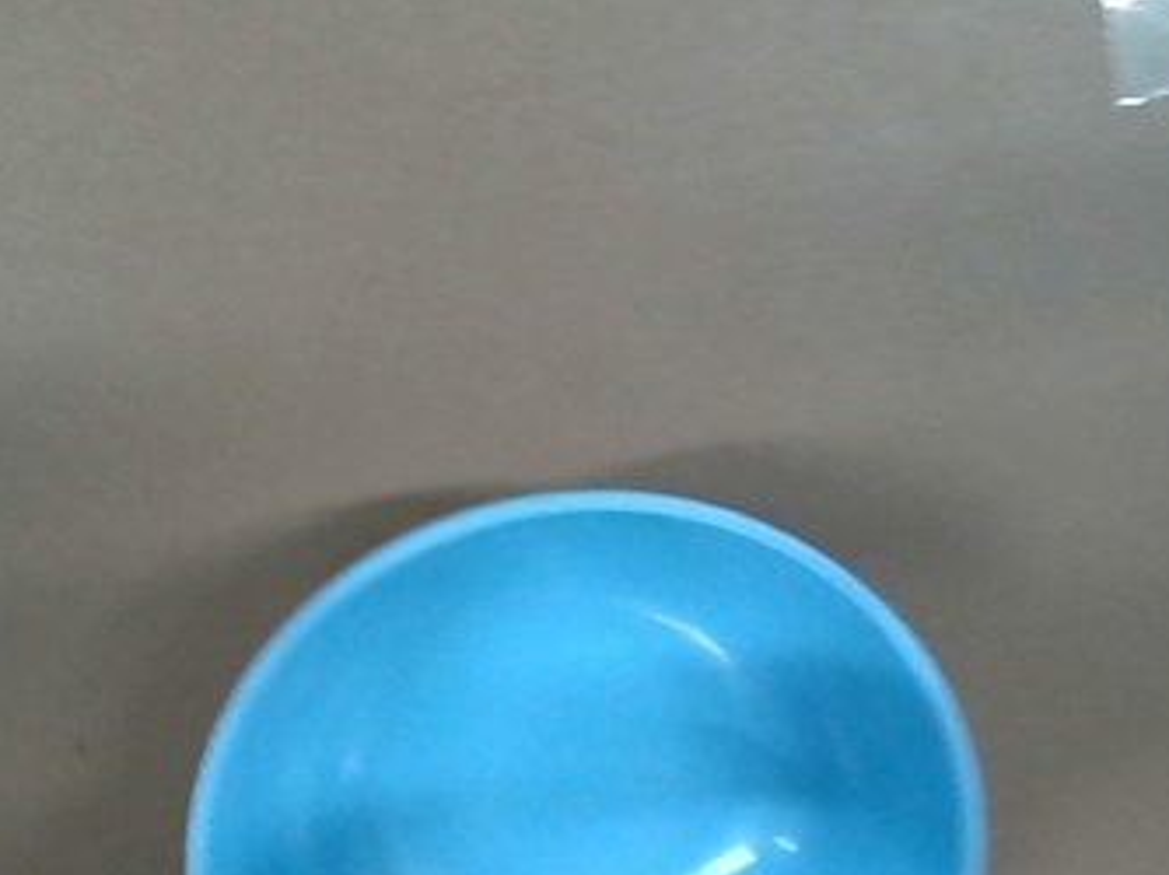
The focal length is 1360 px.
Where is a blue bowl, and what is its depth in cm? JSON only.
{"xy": [589, 799], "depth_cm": 27.8}
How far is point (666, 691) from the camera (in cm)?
27.0
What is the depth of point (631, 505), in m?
0.219
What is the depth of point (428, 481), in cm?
26.6
